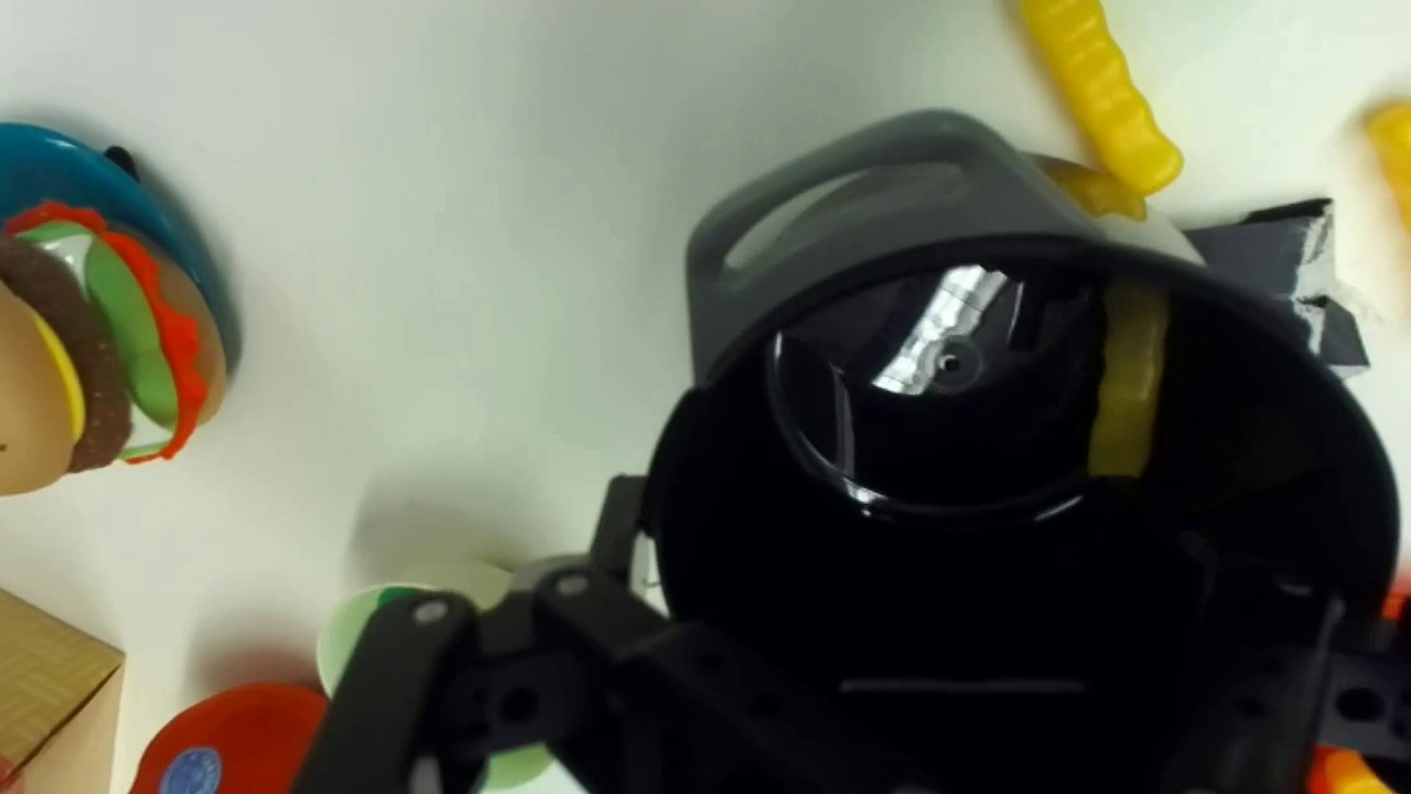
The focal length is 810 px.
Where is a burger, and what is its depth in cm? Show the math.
Position in the image: (110, 338)
Edge pixels: (113, 227), (113, 462)
Size in pixels = 462 − 227 = 235 px
Actual size ≈ 6.3 cm
Depth = focal length × actual size / size in pixels = 810 × 6.3 / 235 = 21.7 cm
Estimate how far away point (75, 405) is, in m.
0.200
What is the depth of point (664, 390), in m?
0.226
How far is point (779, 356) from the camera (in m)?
0.210
